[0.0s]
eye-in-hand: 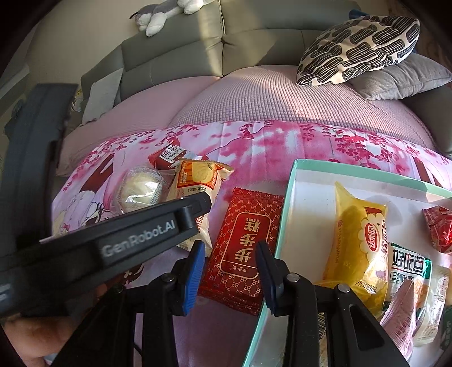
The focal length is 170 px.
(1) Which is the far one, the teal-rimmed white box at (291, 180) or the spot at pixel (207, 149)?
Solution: The spot at pixel (207, 149).
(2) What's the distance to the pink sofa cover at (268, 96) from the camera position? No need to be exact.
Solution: Roughly 321 mm.
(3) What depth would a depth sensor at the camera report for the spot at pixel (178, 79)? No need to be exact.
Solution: Roughly 726 mm.
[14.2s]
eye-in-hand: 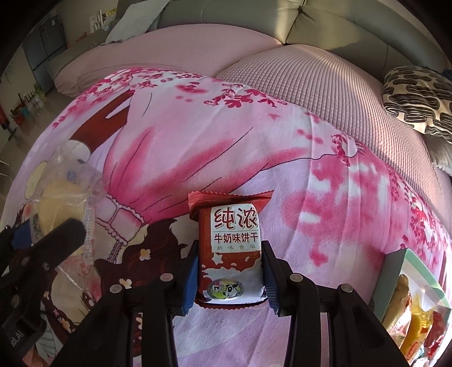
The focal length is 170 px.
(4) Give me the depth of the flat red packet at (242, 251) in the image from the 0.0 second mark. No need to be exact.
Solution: Roughly 138 mm.
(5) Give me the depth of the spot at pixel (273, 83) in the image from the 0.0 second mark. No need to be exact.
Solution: Roughly 352 mm.
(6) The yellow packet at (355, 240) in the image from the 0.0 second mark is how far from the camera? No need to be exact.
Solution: Roughly 84 mm.
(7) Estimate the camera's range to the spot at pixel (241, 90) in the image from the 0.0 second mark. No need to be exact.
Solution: Roughly 360 mm.
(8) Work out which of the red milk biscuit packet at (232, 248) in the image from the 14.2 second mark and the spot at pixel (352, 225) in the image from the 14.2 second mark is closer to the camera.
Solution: The red milk biscuit packet at (232, 248) in the image from the 14.2 second mark.
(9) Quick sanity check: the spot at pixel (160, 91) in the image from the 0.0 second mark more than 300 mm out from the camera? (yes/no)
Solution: Yes.
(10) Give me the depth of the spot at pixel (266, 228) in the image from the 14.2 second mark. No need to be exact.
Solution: Roughly 128 mm.
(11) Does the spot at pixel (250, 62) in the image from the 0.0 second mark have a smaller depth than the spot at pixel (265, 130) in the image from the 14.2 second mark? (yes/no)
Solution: No.
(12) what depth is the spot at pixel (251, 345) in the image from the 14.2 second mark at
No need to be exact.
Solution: Roughly 91 mm.
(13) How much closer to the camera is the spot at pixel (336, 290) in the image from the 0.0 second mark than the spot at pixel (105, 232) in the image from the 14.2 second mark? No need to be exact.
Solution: 55 mm.
